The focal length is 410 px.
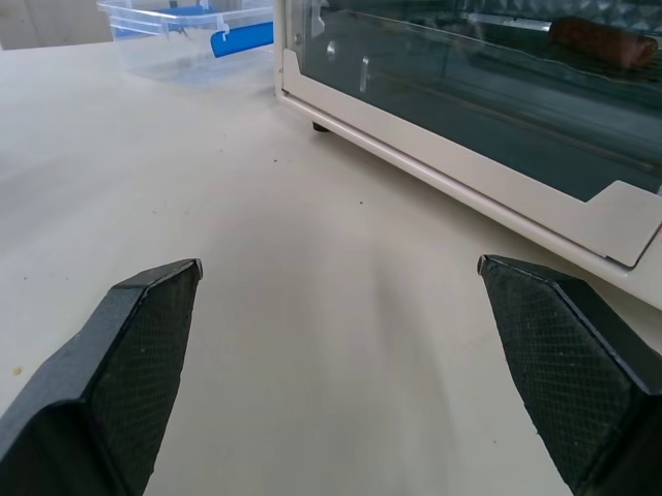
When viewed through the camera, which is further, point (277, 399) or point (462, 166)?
point (462, 166)

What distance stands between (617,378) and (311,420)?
0.099m

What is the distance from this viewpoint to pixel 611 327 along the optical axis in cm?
6.4

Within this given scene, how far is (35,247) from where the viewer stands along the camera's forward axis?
0.205 metres

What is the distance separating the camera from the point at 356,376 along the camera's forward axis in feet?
0.497

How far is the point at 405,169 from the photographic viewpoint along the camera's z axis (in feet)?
0.788

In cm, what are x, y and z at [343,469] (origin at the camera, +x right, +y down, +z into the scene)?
(0.5, 6.8, 12.3)

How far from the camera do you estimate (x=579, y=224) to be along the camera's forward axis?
0.173 meters

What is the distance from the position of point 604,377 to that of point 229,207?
8.36 inches

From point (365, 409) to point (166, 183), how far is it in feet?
0.634

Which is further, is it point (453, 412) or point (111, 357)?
point (453, 412)

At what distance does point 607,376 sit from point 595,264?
134 millimetres

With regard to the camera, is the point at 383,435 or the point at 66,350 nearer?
the point at 66,350

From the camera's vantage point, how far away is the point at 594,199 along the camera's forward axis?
0.166m

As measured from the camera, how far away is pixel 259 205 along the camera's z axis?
9.74 inches

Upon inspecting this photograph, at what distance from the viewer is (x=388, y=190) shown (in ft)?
0.876

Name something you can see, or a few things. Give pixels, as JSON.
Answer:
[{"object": "dark red sausage", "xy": [603, 42]}]

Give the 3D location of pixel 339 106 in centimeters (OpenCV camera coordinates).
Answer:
(0.9, -9.2, 26.6)
